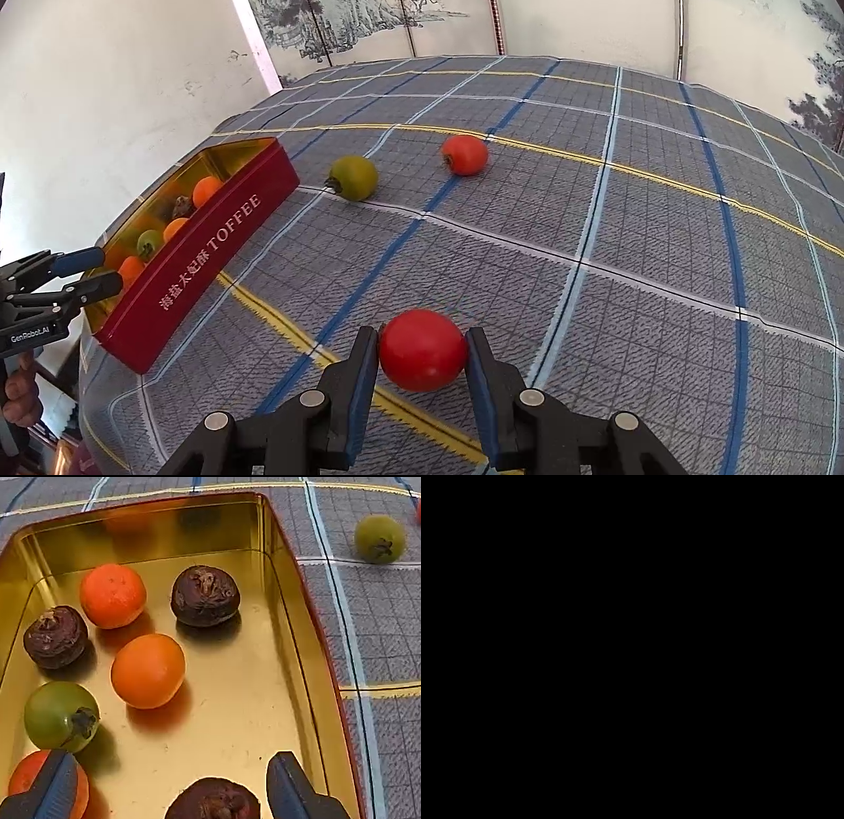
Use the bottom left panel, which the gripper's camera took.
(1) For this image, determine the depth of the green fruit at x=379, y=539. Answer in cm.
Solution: 24.9 cm
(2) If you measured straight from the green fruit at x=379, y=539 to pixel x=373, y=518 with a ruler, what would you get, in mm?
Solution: 17 mm
